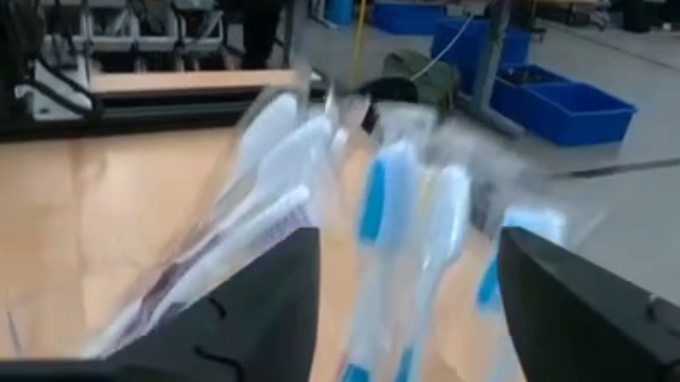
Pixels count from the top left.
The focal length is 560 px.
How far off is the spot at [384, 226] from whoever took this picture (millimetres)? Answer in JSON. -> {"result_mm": 155}
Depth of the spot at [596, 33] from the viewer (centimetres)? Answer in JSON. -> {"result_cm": 519.5}
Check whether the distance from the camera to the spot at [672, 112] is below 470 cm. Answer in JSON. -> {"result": true}
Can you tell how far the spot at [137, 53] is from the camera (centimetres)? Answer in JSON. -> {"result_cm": 200.7}
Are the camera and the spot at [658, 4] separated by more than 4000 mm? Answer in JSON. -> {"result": true}
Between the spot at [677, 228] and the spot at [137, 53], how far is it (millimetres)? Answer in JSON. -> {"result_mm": 2239}
